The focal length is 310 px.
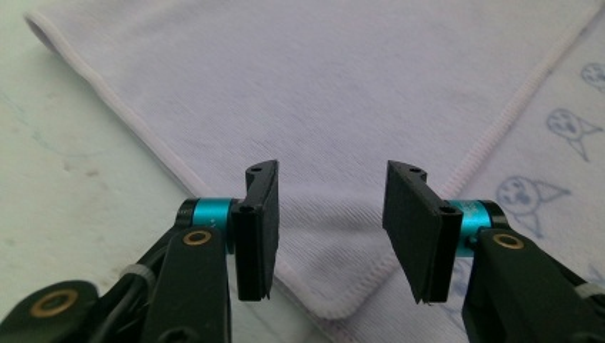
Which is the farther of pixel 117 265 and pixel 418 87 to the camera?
pixel 418 87

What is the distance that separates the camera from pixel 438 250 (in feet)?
0.232

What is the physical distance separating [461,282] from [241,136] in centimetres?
11.6

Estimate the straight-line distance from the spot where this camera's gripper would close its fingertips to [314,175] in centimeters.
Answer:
3.1

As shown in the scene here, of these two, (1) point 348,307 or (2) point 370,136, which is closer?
(1) point 348,307

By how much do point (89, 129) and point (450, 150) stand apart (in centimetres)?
18.9

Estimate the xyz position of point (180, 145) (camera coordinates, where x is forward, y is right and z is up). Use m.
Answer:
(0.157, -0.062, 0.014)

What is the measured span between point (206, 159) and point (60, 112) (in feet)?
0.302

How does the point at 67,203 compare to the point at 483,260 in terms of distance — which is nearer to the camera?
the point at 483,260

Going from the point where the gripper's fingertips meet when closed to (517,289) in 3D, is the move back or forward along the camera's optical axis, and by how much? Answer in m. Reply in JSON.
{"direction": "back", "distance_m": 0.057}

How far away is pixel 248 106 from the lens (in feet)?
0.558

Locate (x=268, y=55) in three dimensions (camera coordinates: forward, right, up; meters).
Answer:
(0.190, -0.021, 0.072)

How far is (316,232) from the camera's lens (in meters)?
0.134

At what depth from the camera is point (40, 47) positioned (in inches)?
7.76

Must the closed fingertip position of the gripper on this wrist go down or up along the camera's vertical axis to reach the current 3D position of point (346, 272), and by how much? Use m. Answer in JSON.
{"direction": "down", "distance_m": 0.033}

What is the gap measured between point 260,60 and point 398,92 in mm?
84

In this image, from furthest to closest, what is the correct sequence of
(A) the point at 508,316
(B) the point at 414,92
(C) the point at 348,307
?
(B) the point at 414,92
(C) the point at 348,307
(A) the point at 508,316

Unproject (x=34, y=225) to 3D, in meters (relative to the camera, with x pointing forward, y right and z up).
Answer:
(0.137, -0.119, -0.024)

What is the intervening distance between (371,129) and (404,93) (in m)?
0.033

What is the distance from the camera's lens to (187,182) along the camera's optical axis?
146 mm

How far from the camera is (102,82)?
180 millimetres

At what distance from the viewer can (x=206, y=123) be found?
164mm

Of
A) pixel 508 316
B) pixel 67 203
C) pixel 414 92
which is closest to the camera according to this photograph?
pixel 508 316

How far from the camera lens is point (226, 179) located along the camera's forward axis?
14.4 cm

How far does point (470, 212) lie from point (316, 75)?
128mm

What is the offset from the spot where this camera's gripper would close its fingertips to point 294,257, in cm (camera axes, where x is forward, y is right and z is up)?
(1.5, -1.3, -2.8)

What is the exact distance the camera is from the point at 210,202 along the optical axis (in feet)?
0.273
